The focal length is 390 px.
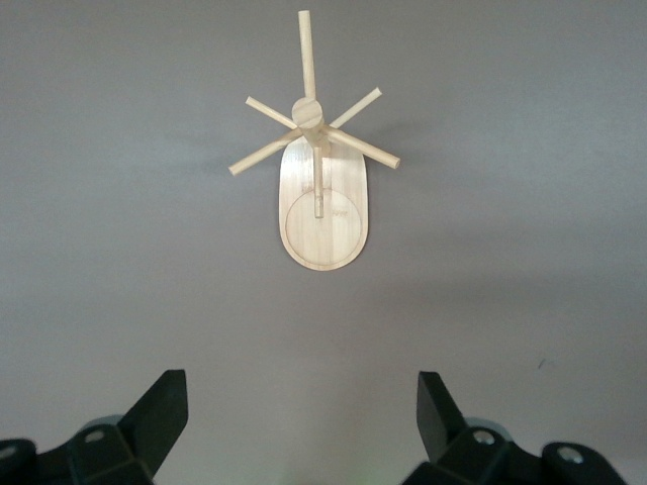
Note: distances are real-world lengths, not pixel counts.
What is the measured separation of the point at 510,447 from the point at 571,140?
623 mm

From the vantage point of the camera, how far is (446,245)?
0.62 m

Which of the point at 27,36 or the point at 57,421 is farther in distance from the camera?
the point at 57,421

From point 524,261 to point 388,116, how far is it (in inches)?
12.29

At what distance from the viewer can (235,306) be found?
0.65m

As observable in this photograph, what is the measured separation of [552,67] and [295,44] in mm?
383

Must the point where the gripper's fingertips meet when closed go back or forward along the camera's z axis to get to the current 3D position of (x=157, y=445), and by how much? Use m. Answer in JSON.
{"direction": "back", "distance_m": 0.039}

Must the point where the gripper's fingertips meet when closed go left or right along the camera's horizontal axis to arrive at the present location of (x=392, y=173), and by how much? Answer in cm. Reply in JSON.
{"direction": "right", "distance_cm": 11.2}

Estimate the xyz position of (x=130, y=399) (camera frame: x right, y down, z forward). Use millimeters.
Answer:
(-341, 266, 677)

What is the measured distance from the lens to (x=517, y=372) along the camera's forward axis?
0.65 m

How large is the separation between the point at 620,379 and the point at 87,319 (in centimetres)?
89.4

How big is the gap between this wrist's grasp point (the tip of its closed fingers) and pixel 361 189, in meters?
0.47

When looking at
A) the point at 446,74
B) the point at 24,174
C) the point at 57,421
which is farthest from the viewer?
the point at 57,421

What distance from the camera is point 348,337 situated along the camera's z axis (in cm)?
64.7

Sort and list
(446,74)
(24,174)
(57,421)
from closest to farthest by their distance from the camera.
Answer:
(446,74)
(24,174)
(57,421)

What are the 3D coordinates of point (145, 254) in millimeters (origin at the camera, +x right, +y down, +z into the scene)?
(-296, 12, 637)

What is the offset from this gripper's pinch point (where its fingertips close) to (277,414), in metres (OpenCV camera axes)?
(-0.074, 0.227, 0.508)

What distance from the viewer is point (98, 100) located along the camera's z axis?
0.60 meters

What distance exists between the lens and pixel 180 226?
62.8cm

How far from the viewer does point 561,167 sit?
597mm

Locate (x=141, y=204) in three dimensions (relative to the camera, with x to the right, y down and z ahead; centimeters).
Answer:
(-29.7, -6.8, 62.5)

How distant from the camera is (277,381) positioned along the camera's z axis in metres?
0.66

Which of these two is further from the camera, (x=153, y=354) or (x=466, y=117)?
(x=153, y=354)

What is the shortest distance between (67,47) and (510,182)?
0.71 metres

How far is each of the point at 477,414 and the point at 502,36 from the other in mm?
600

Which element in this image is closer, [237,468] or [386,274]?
[386,274]

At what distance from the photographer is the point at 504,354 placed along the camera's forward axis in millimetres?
642
